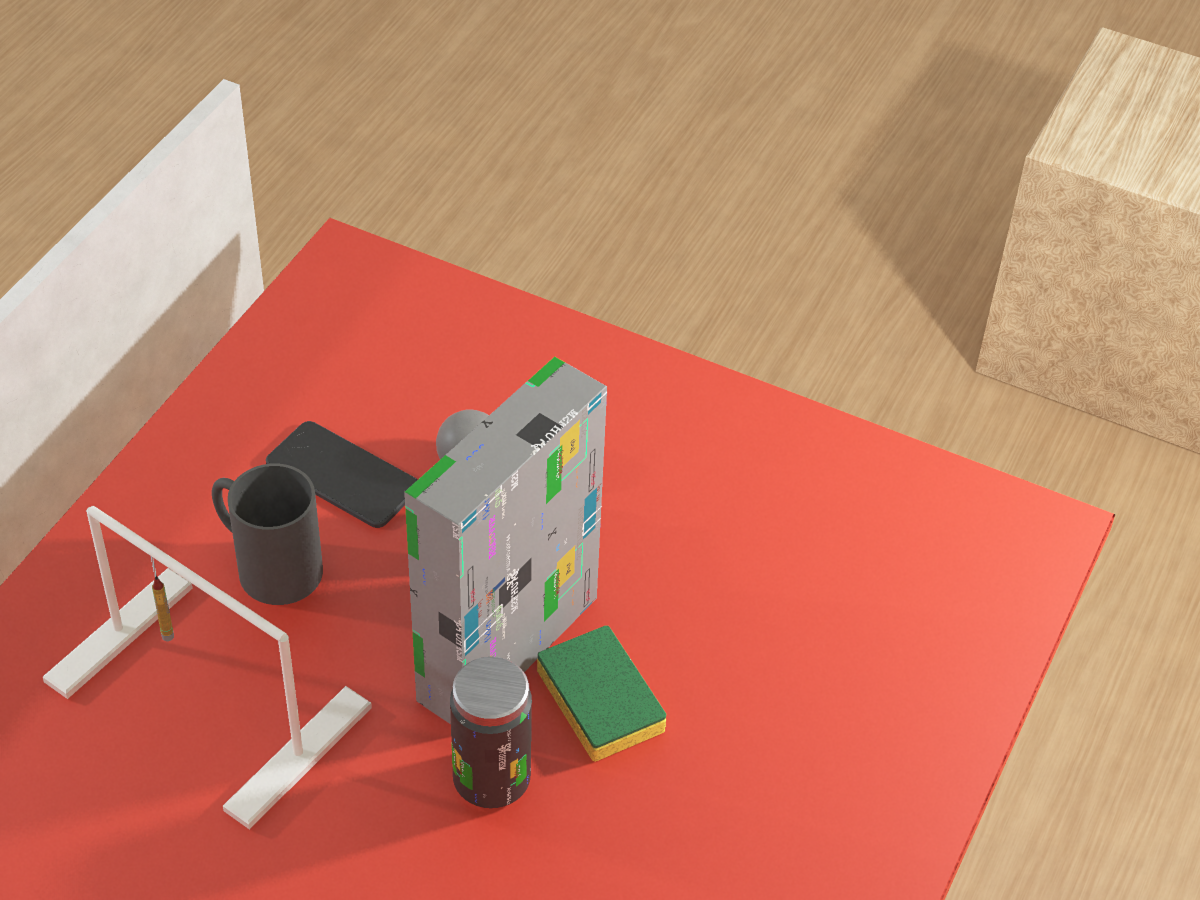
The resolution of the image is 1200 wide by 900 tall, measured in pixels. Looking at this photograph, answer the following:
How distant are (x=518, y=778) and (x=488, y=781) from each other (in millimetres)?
29

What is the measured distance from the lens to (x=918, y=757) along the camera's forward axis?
1.896 metres

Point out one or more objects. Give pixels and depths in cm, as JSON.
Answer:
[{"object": "phone", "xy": [345, 473], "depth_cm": 208.8}, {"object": "sponge", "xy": [601, 693], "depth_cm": 189.9}]

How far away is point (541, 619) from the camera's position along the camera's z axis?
191.7 cm

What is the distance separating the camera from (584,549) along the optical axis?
1.920m

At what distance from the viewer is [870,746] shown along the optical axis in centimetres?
190.3

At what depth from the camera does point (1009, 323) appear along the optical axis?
10.466ft

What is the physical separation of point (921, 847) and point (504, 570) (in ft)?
1.423

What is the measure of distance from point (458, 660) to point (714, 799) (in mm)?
258

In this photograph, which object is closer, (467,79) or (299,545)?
(299,545)

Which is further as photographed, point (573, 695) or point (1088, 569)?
point (1088, 569)

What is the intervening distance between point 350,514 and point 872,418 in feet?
4.385

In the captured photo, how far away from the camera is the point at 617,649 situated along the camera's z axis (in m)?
1.932

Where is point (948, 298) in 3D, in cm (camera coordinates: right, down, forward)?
(55.8, -24.3, 340.2)

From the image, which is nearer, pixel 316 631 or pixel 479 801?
pixel 479 801

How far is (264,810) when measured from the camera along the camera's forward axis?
183.0cm

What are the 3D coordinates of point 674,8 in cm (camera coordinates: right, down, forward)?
(13.6, -80.9, 389.1)

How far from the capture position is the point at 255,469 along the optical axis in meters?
1.952
